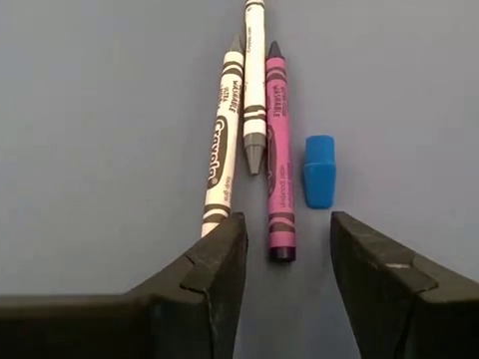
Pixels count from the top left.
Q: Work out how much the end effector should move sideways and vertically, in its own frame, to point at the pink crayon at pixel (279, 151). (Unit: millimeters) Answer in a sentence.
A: The alignment correction needed for the pink crayon at pixel (279, 151) in the gripper's frame is 2 millimeters left and 25 millimeters up.
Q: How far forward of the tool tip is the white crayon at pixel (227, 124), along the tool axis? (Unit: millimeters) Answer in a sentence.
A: Along the tool axis, the white crayon at pixel (227, 124) sits beyond the tool tip by 18 millimeters.
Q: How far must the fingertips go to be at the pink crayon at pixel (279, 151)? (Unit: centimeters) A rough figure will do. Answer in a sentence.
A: Measured from the fingertips, the pink crayon at pixel (279, 151) is 3 centimeters away.
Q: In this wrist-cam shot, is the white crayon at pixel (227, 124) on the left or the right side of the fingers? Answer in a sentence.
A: Horizontally, the white crayon at pixel (227, 124) is offset from the gripper to the left.
